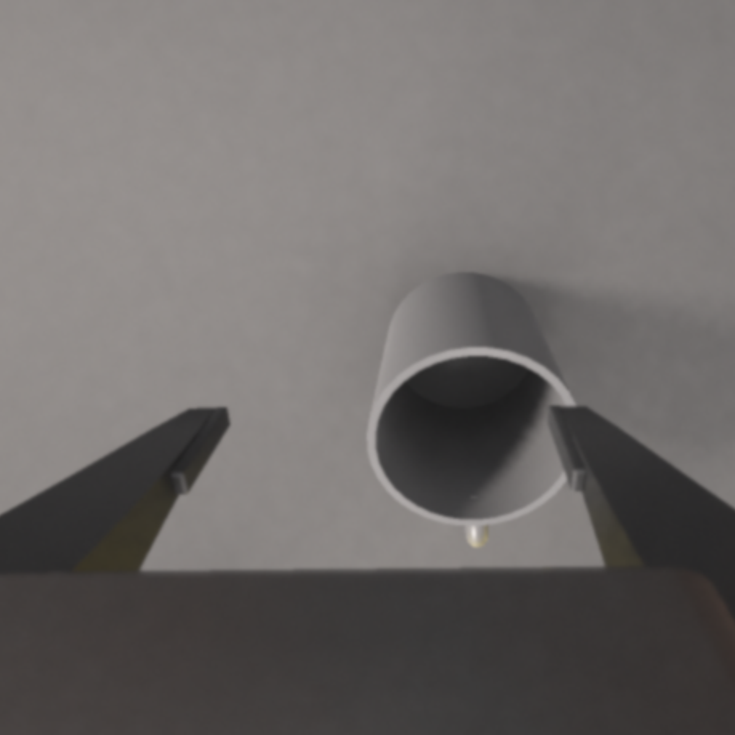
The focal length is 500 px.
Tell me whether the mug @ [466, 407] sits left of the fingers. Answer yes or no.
No
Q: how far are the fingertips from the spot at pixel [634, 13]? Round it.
Around 19 centimetres
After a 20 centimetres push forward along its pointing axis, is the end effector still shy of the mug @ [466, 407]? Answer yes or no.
No
